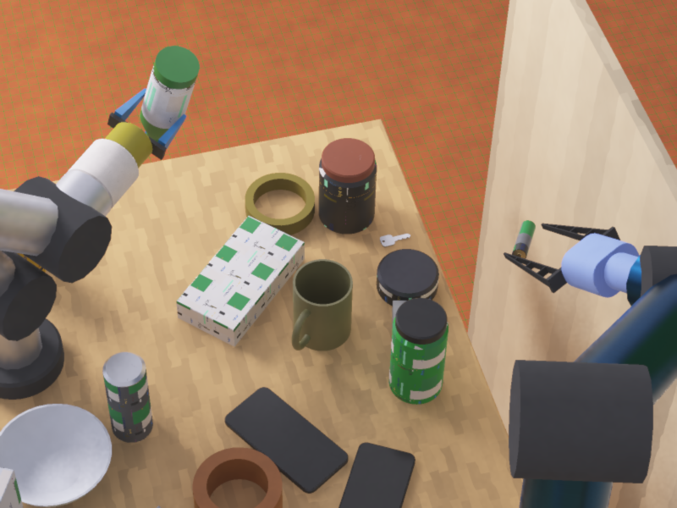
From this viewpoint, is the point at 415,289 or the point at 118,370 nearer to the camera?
the point at 118,370

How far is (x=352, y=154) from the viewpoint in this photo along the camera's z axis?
7.533 ft

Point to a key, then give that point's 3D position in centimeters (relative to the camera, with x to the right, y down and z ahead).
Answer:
(392,240), at (7.6, -2.0, 235.9)

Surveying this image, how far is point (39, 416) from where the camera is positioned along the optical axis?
6.972 ft

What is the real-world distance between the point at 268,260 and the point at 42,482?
0.434 metres

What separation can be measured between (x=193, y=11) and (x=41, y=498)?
5.997 feet

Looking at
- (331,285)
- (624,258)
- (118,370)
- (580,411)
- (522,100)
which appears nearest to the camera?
(580,411)

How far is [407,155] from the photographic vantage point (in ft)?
11.286

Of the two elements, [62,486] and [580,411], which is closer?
[580,411]

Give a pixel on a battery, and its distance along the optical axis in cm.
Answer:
[524,239], 204.9 cm

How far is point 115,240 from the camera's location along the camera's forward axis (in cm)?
235.5

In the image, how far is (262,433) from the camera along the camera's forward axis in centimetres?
214.4

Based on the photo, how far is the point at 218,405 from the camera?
218.1 centimetres

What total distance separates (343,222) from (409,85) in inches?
50.25

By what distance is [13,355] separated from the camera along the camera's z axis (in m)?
2.145

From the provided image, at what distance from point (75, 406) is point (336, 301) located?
0.359m

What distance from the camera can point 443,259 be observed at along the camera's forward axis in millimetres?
3267

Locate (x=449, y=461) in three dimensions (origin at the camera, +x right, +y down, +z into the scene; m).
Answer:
(0.142, 0.265, 2.132)

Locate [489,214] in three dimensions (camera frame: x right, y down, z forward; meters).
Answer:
(0.247, -0.064, 2.736)
